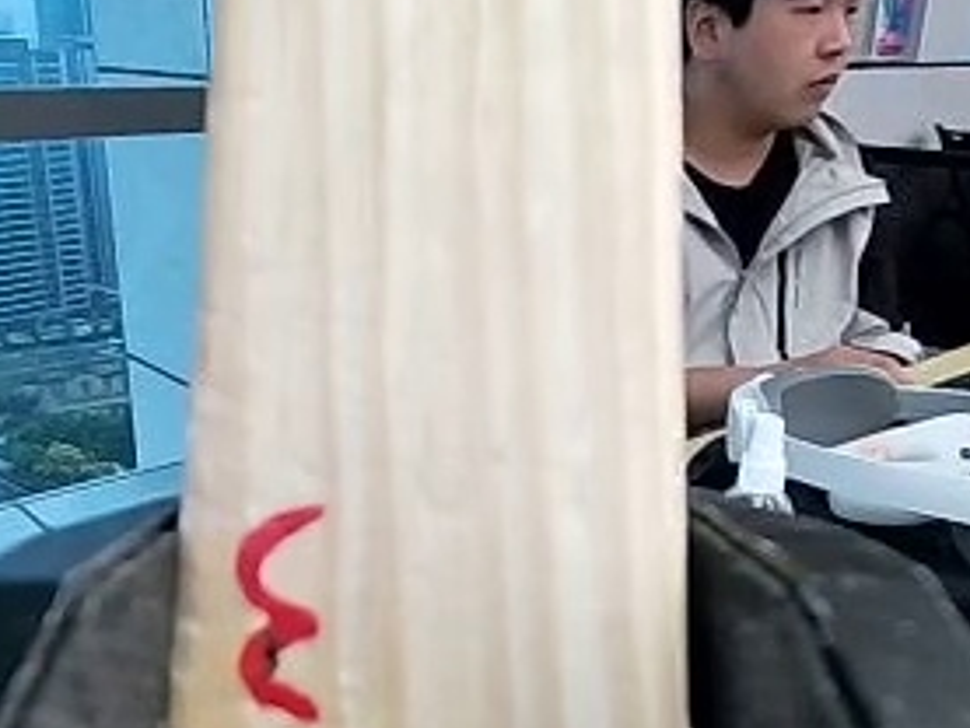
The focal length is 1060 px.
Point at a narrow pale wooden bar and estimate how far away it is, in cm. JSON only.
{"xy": [432, 575], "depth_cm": 8.4}
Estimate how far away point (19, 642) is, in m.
0.07
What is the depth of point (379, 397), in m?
0.09
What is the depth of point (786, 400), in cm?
71.6
